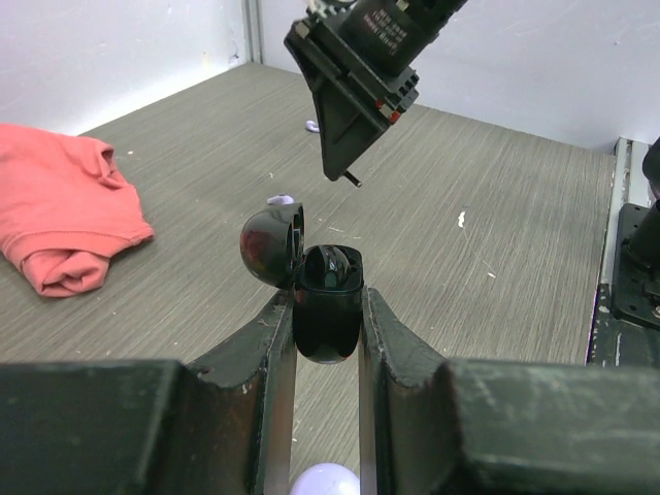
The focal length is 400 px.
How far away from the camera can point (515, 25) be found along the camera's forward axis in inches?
24.27

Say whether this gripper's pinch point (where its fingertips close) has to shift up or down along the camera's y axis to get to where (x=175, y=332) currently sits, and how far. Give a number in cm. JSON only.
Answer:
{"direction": "down", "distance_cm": 5.5}

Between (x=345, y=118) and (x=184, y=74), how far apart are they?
571mm

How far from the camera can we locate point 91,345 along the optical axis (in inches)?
13.13

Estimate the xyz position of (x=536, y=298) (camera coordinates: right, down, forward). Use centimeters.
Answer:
(19.9, 4.7, 38.7)

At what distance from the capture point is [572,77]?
2.043 feet

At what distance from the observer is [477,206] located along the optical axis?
494 millimetres

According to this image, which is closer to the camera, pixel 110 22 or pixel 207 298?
pixel 207 298

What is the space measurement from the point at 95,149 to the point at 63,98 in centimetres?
20.8

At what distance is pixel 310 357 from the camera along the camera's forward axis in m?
0.121

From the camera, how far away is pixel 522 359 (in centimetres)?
33.7

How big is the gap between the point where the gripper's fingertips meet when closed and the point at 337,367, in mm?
193

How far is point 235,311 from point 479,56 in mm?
584

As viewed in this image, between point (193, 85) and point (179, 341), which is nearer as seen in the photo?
point (179, 341)

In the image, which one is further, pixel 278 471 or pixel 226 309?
pixel 226 309

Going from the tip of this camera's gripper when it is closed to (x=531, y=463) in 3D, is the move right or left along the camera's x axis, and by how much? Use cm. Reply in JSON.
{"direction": "right", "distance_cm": 1.7}

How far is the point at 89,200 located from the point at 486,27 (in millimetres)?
622

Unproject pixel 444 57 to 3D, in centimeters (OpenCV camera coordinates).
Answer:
(19.7, -33.0, 69.0)

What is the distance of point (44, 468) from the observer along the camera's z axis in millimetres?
29

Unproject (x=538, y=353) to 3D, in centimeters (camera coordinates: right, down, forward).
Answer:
(17.8, 8.9, 34.2)

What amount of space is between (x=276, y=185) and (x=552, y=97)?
0.479 meters

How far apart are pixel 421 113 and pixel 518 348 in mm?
465

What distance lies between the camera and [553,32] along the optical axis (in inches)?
23.61

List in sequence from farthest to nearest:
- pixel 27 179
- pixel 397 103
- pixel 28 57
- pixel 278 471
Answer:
pixel 28 57 → pixel 27 179 → pixel 397 103 → pixel 278 471

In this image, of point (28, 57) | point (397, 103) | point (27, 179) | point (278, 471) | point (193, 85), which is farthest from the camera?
point (193, 85)

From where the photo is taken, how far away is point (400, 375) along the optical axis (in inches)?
2.71

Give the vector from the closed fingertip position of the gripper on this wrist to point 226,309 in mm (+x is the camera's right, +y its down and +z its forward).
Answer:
(-92, 38, 217)
